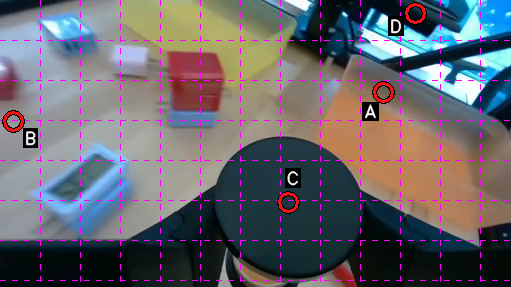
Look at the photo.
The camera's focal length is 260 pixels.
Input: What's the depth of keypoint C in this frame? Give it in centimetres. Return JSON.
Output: {"answer_cm": 7.7}
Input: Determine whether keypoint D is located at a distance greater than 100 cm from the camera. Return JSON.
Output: {"answer": false}
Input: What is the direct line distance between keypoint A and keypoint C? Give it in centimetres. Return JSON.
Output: {"answer_cm": 44.5}
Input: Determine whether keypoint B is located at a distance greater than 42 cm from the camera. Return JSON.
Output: {"answer": false}
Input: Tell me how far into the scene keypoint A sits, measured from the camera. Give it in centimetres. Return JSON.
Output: {"answer_cm": 45.2}
